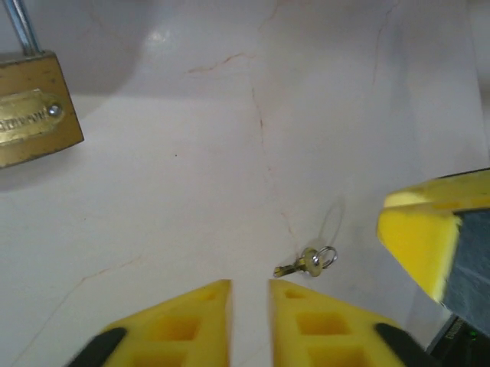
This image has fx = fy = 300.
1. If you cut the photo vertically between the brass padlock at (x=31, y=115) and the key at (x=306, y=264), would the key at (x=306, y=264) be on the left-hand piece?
no
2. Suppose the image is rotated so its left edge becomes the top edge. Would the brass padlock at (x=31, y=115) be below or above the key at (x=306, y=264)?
above
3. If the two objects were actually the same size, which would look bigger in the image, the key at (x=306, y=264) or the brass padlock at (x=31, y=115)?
the brass padlock
